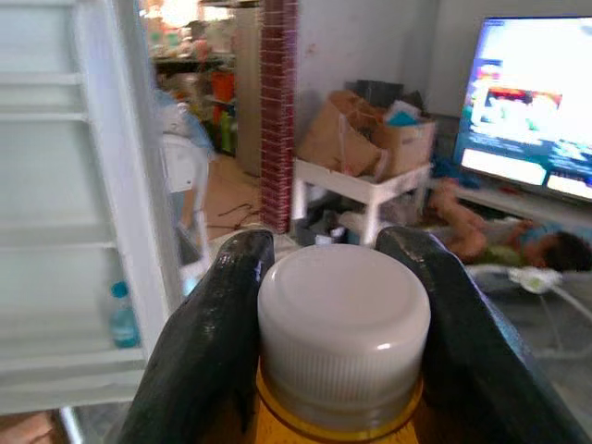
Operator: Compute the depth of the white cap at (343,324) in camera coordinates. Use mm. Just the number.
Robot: 59
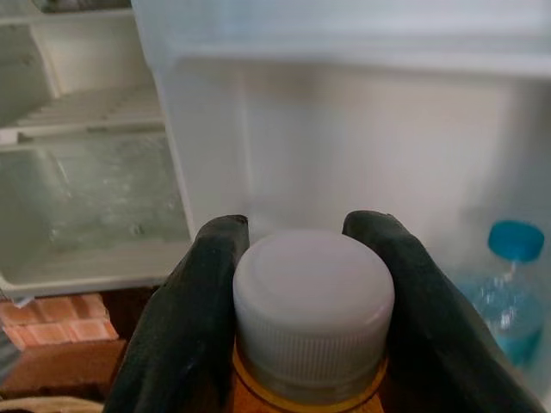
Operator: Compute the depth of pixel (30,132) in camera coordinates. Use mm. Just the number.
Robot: 539
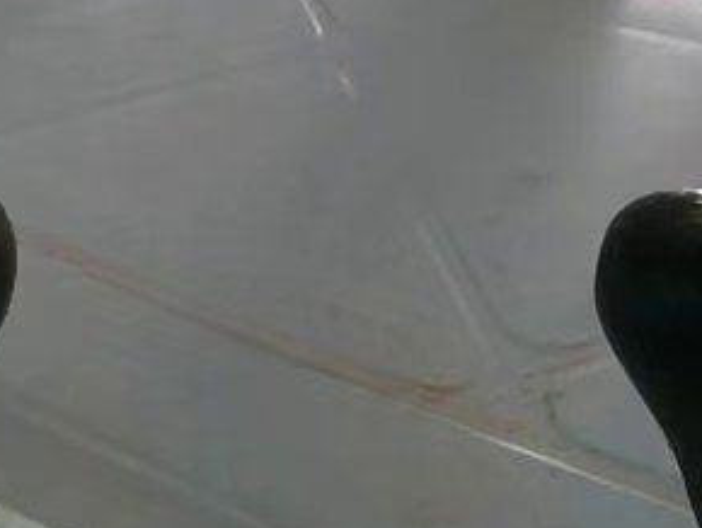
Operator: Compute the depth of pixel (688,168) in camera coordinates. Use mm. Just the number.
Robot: 216
